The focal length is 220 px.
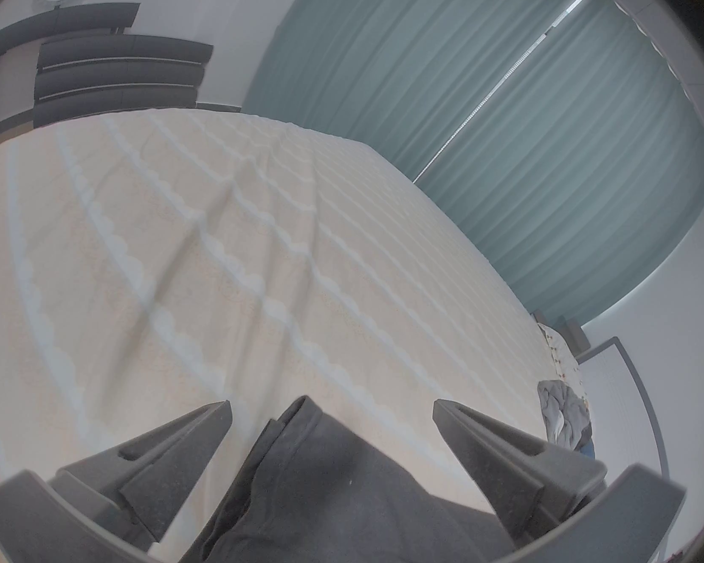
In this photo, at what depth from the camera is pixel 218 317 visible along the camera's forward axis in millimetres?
143

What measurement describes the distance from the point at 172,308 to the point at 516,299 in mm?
1391

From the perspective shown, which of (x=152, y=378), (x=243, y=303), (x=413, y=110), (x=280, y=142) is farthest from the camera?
(x=413, y=110)

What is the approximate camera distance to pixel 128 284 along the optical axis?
10.8 centimetres

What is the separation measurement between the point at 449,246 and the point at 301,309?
2.081 ft

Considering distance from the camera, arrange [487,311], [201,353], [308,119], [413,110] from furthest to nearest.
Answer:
1. [308,119]
2. [413,110]
3. [487,311]
4. [201,353]

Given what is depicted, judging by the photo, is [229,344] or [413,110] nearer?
[229,344]

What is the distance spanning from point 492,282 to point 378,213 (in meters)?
0.658

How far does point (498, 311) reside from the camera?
63.2 cm

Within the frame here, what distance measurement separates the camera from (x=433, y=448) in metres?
0.181

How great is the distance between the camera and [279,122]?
21.42 inches

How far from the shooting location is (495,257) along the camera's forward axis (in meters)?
1.387

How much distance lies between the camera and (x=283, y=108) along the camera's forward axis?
1555 millimetres

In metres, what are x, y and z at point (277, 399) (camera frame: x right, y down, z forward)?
(-0.050, 0.080, 0.131)

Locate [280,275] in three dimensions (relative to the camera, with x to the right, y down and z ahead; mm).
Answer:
(-68, -6, 201)

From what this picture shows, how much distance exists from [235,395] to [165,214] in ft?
0.581

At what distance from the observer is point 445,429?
0.265ft

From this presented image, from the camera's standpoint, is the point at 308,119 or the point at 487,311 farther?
the point at 308,119

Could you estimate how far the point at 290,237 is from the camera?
24.6 cm

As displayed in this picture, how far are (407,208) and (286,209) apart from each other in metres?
0.476

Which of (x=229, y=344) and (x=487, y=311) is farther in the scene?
(x=487, y=311)

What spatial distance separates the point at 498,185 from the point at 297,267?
1.510 metres

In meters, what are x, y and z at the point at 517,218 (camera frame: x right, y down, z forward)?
(1.075, -0.418, 1.230)
